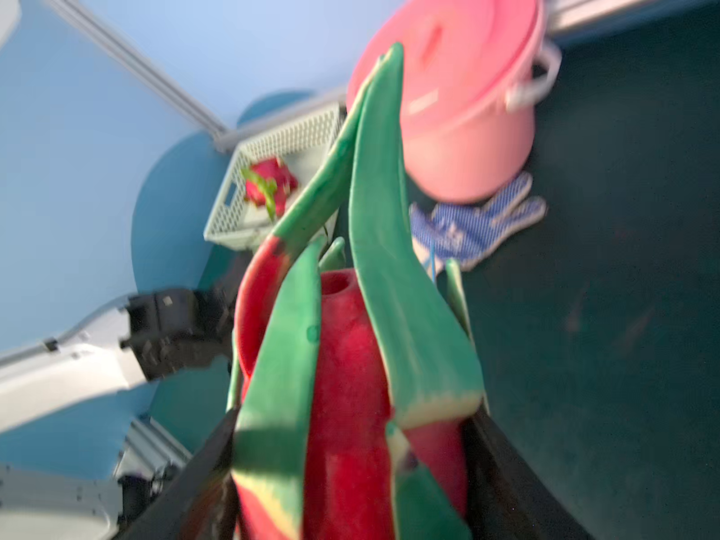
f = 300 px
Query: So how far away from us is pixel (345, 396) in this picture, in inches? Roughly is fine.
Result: 3
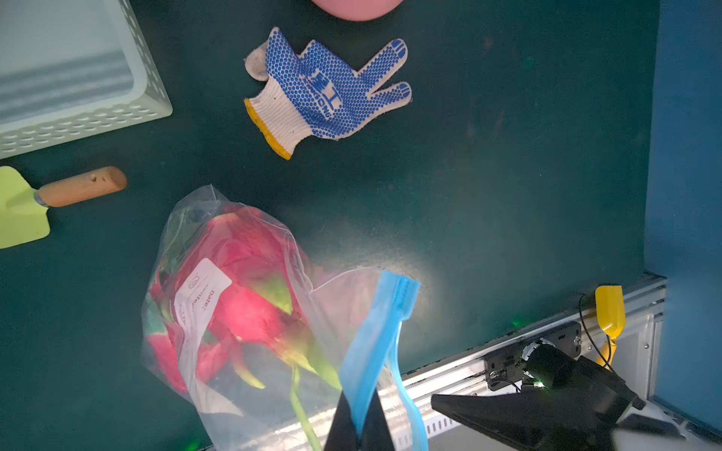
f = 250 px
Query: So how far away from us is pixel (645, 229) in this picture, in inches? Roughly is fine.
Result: 19
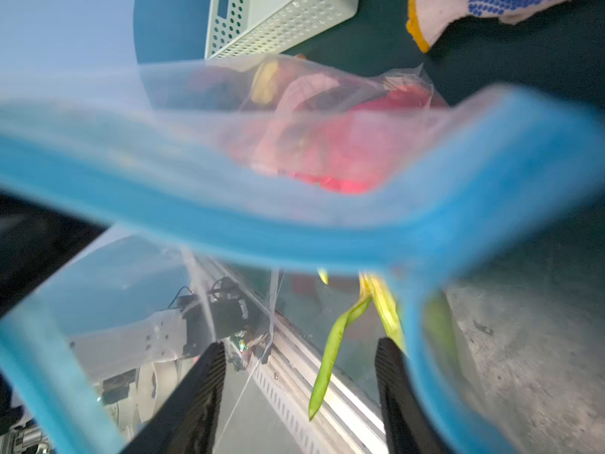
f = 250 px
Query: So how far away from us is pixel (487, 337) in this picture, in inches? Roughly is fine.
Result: 9
